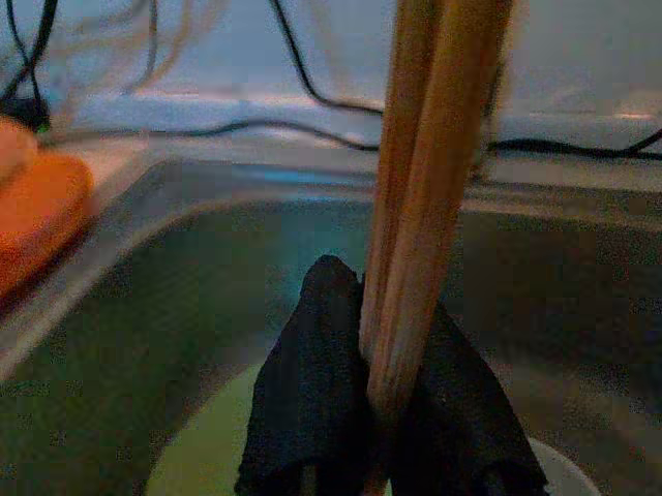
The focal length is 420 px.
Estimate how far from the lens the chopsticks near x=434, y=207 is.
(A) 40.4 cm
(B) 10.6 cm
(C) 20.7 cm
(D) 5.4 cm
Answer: (D) 5.4 cm
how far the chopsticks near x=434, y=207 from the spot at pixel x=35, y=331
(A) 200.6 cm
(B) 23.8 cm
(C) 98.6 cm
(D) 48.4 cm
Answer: (B) 23.8 cm
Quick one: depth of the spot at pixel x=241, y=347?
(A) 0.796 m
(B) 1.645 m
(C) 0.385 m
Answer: (C) 0.385 m
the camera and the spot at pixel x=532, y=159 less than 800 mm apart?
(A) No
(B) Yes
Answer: (B) Yes
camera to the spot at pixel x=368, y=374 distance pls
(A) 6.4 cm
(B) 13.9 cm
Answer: (A) 6.4 cm
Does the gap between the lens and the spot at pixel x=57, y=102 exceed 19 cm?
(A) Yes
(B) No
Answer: (A) Yes
